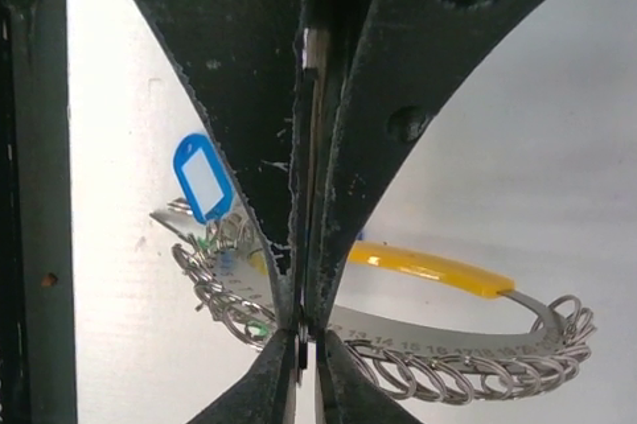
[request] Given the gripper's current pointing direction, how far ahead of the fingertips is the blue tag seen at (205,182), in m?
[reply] The blue tag seen at (205,182): 0.121m.
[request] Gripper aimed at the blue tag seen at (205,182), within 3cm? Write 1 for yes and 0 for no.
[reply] 0
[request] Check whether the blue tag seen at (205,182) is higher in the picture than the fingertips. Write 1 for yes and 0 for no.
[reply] 1.
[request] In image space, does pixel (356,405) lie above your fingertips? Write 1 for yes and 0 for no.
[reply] 0.
